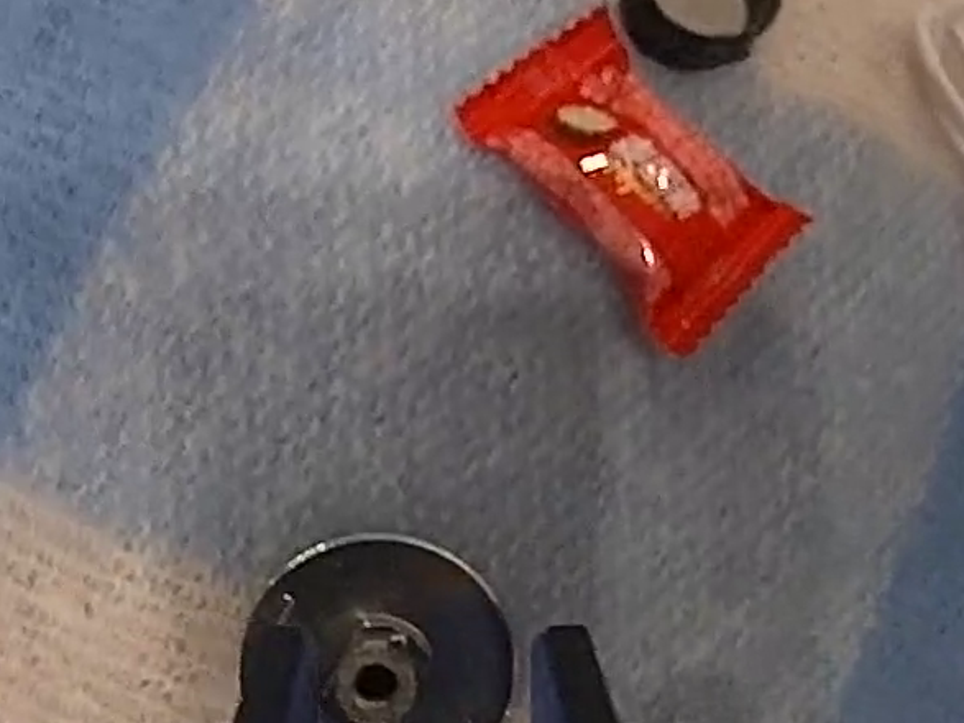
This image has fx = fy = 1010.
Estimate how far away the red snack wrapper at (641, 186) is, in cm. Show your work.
Real size ≈ 4.6 cm
Edge pixels: (518, 61), (745, 292)
Apparent size = √((745 − 518)² + (292 − 61)²) = 324 px
Distance = focal length × real size ÷ apparent size = 1010 × 4.6 ÷ 324 = 14.3 cm
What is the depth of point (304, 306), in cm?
13.7
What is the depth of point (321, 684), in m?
0.127
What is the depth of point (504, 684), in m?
0.135
